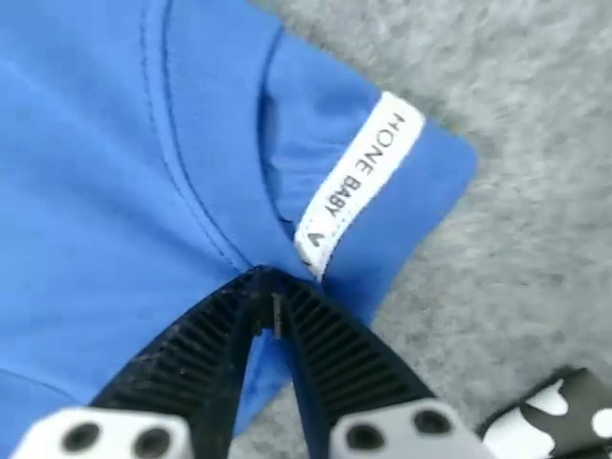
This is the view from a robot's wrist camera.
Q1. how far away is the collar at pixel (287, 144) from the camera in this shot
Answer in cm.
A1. 12.8 cm

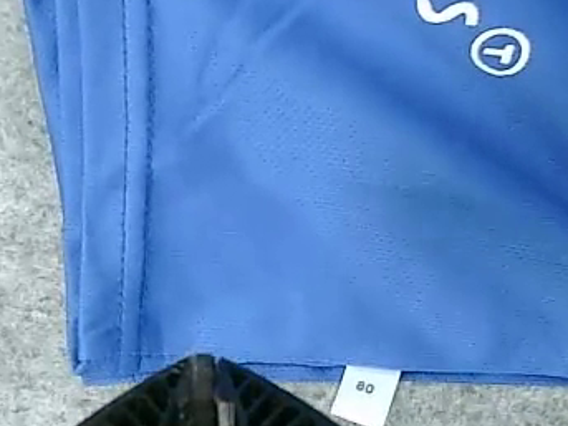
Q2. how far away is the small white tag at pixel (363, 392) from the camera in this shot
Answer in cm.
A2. 20.6 cm

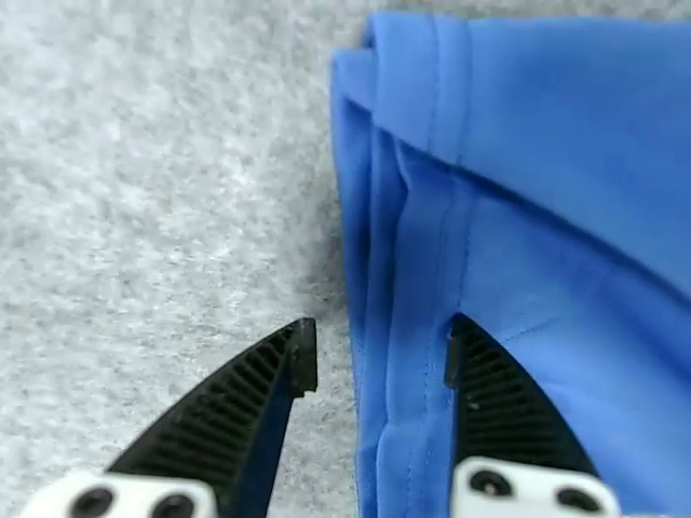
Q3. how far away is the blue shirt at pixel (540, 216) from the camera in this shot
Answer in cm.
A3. 11.0 cm

